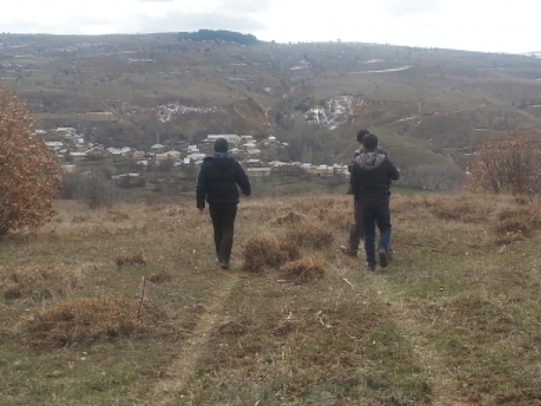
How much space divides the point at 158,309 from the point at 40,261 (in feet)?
16.5

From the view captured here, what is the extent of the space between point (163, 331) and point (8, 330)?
1.89m

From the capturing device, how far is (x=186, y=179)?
6295 cm

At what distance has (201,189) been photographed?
11725mm

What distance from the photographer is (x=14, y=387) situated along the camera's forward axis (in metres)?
6.73

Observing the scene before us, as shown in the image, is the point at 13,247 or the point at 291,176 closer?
the point at 13,247

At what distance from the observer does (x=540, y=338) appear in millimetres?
7146

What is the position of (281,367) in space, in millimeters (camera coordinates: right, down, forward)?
(118, 1640, 6770)

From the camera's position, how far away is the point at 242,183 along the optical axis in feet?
37.9

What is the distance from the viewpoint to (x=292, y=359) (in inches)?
276

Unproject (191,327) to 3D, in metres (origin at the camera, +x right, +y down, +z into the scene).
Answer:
(-0.96, 1.54, 8.49)

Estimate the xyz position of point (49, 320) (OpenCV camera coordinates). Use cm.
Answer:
(-264, 141, 835)

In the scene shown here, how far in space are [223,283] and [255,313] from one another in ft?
6.38

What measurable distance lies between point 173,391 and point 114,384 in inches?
25.4

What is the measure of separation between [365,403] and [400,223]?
10.2m

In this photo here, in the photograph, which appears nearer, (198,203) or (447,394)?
(447,394)

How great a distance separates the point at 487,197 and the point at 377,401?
52.8 ft

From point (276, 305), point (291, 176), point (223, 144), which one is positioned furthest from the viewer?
point (291, 176)

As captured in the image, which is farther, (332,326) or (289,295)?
(289,295)

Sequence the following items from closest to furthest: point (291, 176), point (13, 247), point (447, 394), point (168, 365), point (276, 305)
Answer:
point (447, 394) < point (168, 365) < point (276, 305) < point (13, 247) < point (291, 176)

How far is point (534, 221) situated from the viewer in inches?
566

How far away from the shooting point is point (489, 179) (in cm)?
2622

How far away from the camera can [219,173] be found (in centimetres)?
1158
